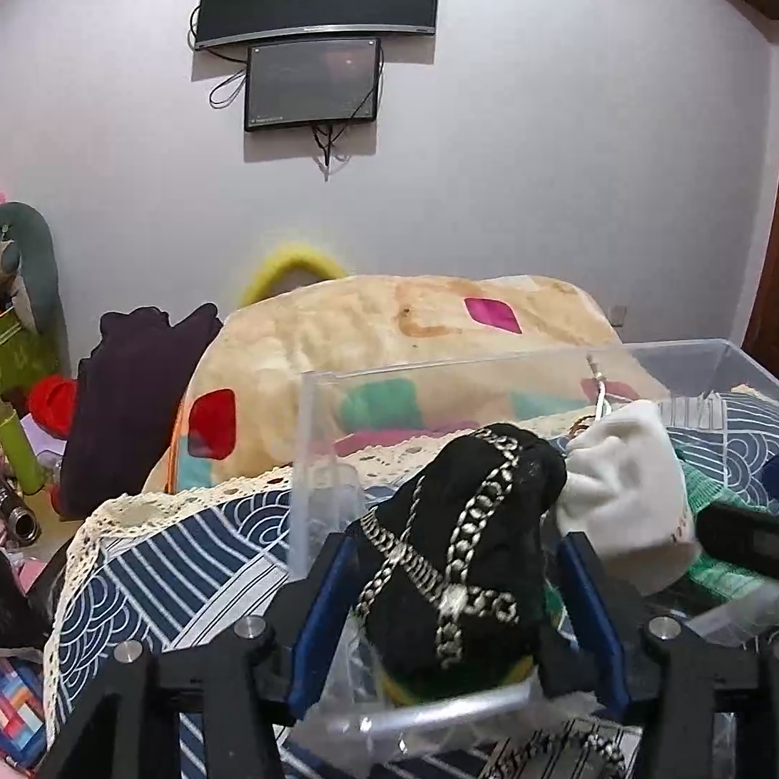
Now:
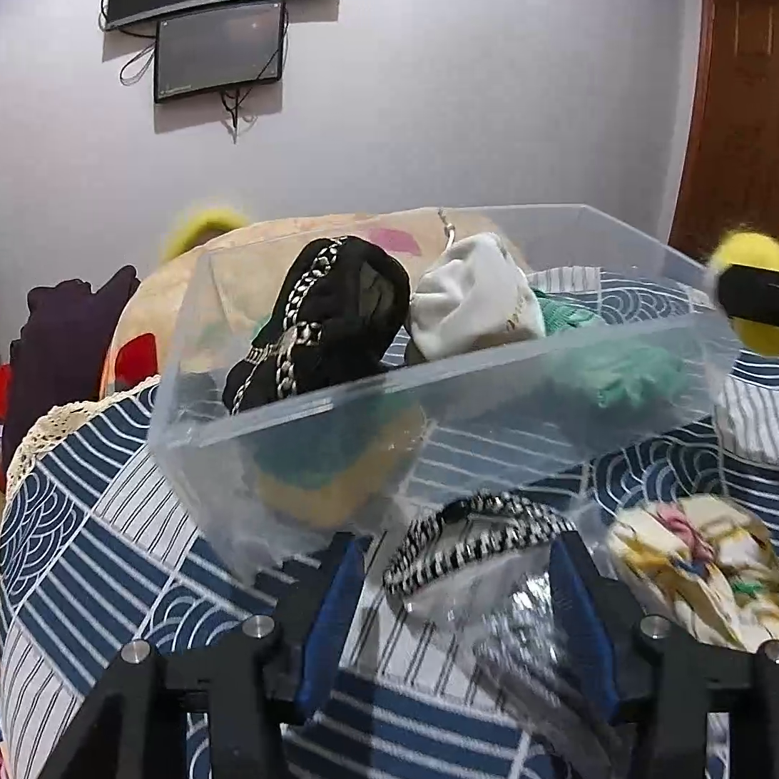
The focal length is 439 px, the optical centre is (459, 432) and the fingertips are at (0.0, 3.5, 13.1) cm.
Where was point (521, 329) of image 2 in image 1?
[681, 543]
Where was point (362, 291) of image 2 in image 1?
[542, 555]
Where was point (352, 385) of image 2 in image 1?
[523, 687]
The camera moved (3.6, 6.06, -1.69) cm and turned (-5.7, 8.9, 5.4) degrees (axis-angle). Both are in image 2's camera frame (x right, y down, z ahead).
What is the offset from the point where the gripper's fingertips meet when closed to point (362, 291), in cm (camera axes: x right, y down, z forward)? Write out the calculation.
Same point in image 1: (542, 555)
Lens distortion: small
Corrected for the turn = (542, 555) rotated by (5.7, -8.9, -5.4) degrees = (481, 502)
Shift in y = 502 - 291 = 211 px
Pixels from centre = 502 - 432 = 70 px
Depth = (focal length * move down - pixels from centre * move ahead) / shift = (439 * 6.06 - 70 * (-1.69)) / 211 = (2660.34 - (-118.3)) / 211 = 2778.64 / 211 = 13.2 cm
Right of the camera ≈ -3.1 cm
Down from the camera ≈ -4.5 cm
From the fingertips = (right, down, depth) - fingertips = (-3.1, -4.5, 13.2) - (0.0, 3.5, 13.1) = (-3.1, -8.0, 0.1) cm
Between the fingers? no
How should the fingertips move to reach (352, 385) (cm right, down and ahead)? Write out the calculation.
Same point in image 1: (523, 687)
Lens distortion: too large to triangulate
Depth ≈ 11.3 cm
Right of the camera = (x - centre x) * depth / focal length = (352 - 459) * 11.3 / 439 = -2.8 cm
Down from the camera = (y - centre y) * depth / focal length = (385 - 432) * 11.3 / 439 = -1.2 cm
From the fingertips = (right, down, depth) - fingertips = (-2.8, -1.2, 11.3) - (0.0, 3.5, 13.1) = (-2.8, -4.7, -1.8) cm
Between the fingers? no
